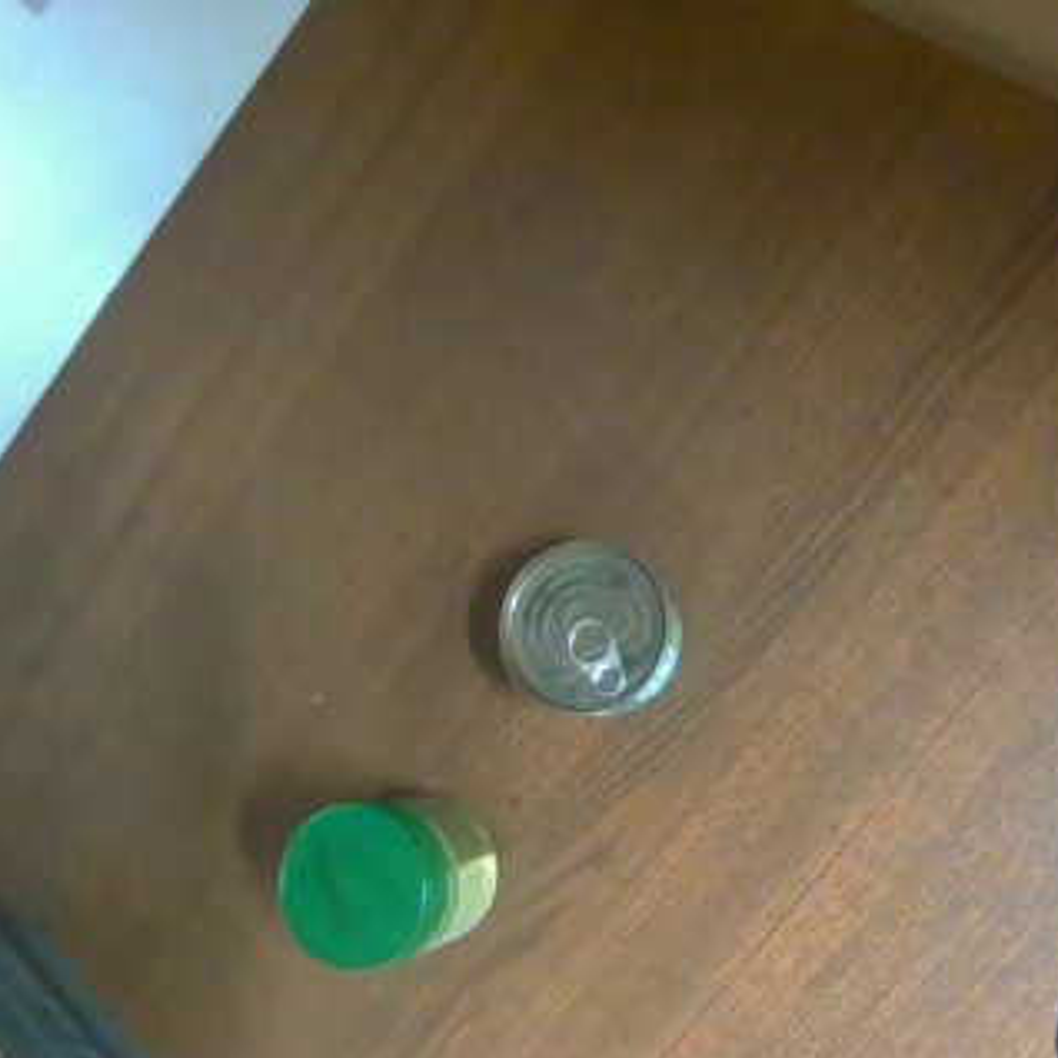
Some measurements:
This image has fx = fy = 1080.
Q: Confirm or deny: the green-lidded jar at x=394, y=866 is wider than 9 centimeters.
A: No.
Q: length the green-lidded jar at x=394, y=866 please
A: Approximately 9.4 centimeters.
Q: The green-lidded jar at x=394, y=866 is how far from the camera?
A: It's about 42.2 centimeters away.
